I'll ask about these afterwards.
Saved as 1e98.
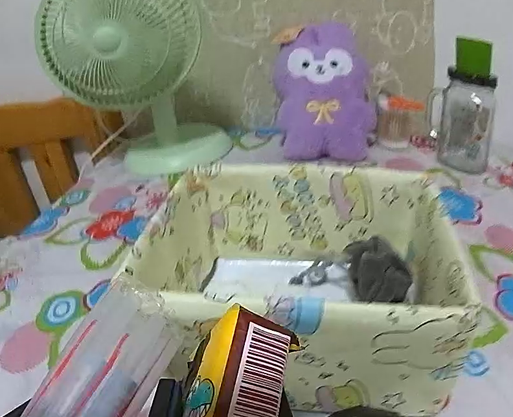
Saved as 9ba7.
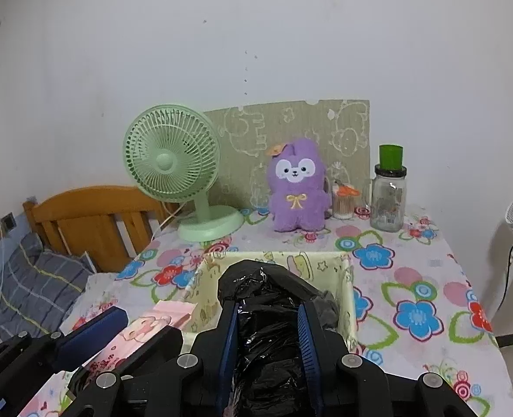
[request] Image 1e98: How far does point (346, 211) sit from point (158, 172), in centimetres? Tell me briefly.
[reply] Straight line: 33.4 cm.
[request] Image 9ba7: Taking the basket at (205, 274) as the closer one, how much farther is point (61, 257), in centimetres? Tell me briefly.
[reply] Close to 55.8 cm.
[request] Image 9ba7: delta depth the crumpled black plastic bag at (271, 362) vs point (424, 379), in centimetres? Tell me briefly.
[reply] Something like 4.0 cm.
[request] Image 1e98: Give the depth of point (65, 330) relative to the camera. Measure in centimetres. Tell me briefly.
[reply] Roughly 30.8 cm.
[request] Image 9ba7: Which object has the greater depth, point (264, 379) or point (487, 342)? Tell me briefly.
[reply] Point (487, 342) lies farther out.
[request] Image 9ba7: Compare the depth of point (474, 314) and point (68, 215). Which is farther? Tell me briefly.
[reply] Point (68, 215) is further away.
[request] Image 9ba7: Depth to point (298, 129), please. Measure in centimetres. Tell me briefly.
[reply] Around 65.1 cm.
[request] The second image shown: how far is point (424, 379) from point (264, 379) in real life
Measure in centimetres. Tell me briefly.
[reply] Somewhere around 6.0 cm.
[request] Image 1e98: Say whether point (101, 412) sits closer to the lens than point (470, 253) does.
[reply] Yes
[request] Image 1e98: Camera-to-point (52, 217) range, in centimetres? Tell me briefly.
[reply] Looks like 49.5 cm.
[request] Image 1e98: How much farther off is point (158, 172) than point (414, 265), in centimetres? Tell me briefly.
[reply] Close to 28.0 cm.
